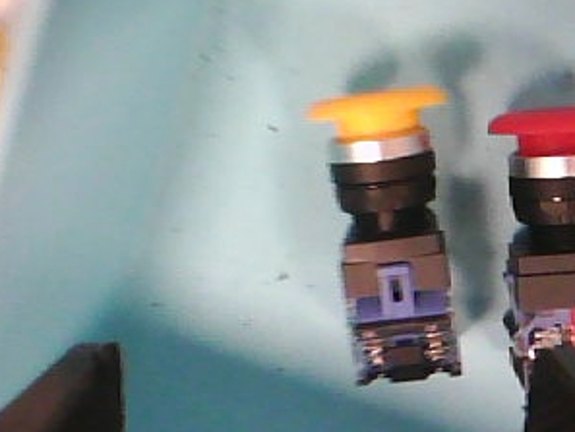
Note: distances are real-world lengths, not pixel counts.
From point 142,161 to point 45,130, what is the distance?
63 mm

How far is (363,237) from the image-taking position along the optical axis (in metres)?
0.257

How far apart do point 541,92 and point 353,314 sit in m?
0.091

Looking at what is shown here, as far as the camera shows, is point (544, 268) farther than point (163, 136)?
No

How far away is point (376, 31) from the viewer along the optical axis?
286 millimetres

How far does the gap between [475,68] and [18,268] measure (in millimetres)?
145

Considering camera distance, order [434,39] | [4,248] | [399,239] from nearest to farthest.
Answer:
[4,248], [399,239], [434,39]

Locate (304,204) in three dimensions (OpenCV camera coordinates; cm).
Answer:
(0.5, -0.4, 29.1)

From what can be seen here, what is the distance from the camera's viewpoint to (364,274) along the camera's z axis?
9.99 inches

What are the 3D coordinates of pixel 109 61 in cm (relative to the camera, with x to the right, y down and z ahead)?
(-4.3, -3.8, 23.3)

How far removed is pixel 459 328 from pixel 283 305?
55 millimetres

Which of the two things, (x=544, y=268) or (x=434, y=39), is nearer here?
(x=544, y=268)

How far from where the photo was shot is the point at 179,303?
296 millimetres

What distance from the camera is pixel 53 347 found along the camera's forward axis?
0.849 feet

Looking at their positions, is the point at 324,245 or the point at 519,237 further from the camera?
the point at 324,245

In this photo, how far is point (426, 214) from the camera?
257 millimetres

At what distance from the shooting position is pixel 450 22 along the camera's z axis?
0.285 metres

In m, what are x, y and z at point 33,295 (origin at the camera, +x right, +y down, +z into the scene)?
(-0.062, 0.019, 0.236)

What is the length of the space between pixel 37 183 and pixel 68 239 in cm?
2.9

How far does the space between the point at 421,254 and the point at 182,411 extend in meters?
0.096

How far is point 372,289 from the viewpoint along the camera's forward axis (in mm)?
254

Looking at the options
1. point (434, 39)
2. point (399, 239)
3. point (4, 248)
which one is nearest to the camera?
point (4, 248)

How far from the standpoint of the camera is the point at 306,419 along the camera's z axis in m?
0.298
